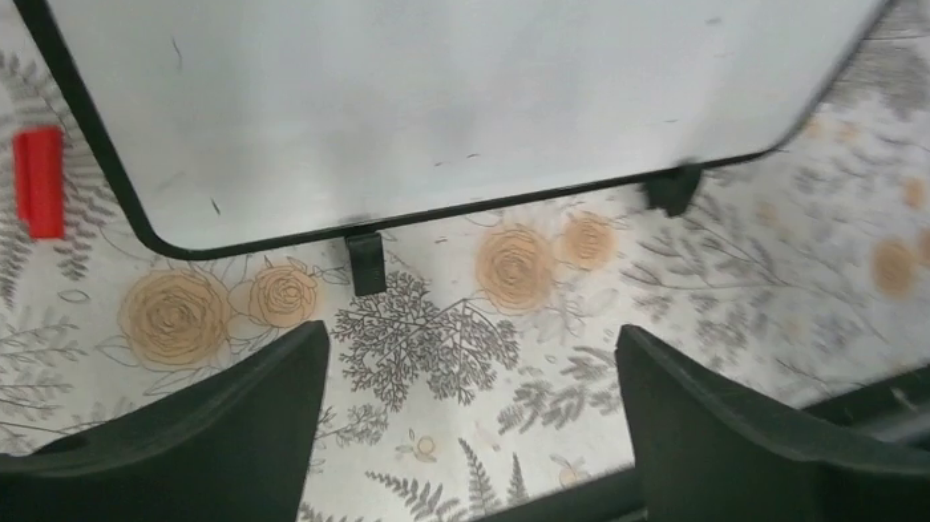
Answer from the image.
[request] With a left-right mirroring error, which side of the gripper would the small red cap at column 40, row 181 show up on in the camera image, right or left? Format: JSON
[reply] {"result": "right"}
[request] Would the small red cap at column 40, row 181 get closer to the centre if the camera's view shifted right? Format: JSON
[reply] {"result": "no"}
